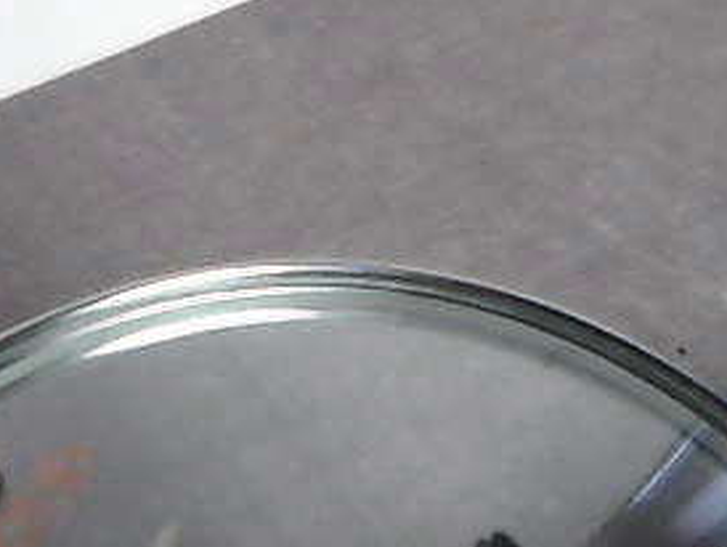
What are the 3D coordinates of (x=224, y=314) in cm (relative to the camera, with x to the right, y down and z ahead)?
(-1.9, 0.6, 16.7)

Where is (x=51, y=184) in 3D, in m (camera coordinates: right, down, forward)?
(-0.143, -0.041, 0.549)

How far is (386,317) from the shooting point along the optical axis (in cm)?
17.0

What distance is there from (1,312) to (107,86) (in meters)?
0.14

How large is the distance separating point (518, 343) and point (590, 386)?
0.01 meters

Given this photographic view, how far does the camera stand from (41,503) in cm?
15.1

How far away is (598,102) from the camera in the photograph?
59.5 centimetres

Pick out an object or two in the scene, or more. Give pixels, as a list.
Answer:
- glass lid (285, 426)

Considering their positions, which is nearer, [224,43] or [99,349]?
[99,349]

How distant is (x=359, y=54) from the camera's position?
614mm

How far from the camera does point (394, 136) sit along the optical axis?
0.58 metres

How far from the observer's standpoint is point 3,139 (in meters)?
0.56

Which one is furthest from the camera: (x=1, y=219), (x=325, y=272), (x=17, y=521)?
(x=1, y=219)

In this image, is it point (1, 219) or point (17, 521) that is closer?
point (17, 521)

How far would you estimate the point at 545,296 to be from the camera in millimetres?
519

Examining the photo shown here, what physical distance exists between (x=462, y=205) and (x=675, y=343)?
11.3 centimetres

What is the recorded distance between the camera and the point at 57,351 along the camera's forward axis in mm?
160
